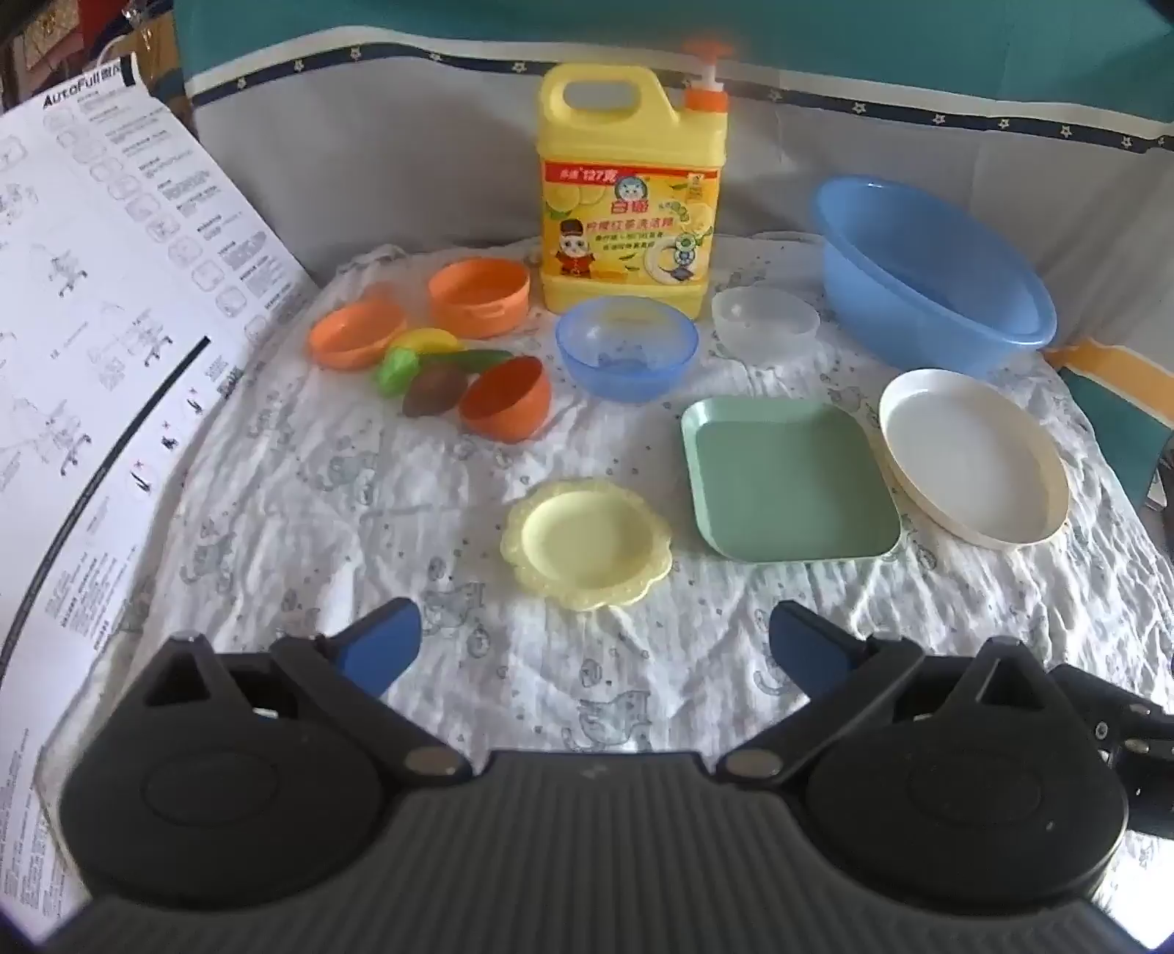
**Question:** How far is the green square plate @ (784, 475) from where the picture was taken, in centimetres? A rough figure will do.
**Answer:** 36

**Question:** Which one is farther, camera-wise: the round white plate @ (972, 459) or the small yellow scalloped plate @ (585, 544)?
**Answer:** round white plate

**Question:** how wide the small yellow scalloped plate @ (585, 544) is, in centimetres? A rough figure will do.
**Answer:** 10

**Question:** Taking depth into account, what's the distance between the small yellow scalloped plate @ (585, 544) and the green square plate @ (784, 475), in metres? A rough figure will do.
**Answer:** 0.15

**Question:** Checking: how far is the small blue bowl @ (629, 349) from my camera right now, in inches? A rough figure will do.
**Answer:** 17

